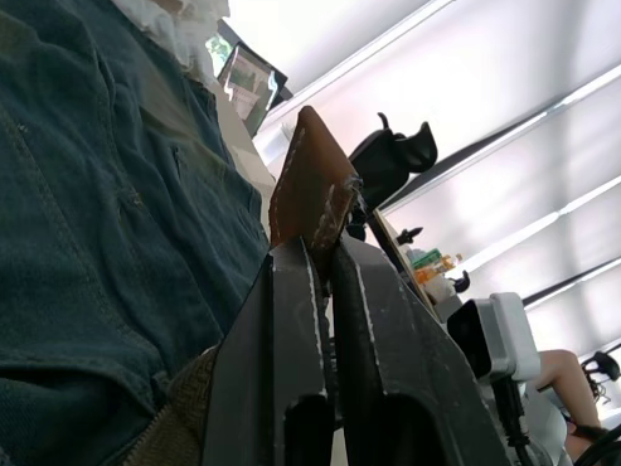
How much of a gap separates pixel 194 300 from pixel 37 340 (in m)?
0.13

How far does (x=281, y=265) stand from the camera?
83mm

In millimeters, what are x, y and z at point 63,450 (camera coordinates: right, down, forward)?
(-89, 78, 174)

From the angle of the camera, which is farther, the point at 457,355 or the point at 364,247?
the point at 364,247

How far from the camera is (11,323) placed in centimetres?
19.5

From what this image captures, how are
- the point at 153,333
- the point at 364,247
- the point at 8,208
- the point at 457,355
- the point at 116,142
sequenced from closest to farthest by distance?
the point at 457,355 < the point at 364,247 < the point at 8,208 < the point at 153,333 < the point at 116,142

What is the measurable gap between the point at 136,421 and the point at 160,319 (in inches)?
3.53

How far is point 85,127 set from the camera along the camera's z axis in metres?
0.32

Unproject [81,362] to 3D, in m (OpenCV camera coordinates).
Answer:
(-0.092, 0.052, 0.193)

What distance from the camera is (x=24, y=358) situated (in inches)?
7.05

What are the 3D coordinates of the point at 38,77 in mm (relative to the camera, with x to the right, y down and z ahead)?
(-174, -99, 303)

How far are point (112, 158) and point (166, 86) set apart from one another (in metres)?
0.25

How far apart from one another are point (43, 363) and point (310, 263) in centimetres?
14.2

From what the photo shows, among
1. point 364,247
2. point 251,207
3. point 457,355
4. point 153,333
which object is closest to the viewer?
point 457,355

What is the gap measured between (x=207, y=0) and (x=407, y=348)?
0.70 m

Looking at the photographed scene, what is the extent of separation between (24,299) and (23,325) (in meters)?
0.01

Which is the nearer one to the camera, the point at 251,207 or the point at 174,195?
the point at 174,195

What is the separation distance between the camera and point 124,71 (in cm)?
43.0

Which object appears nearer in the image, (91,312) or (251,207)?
(91,312)

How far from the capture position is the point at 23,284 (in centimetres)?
21.1

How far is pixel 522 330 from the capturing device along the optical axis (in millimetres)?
281

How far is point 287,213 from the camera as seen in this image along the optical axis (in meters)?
0.11

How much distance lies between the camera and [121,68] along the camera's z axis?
16.62 inches
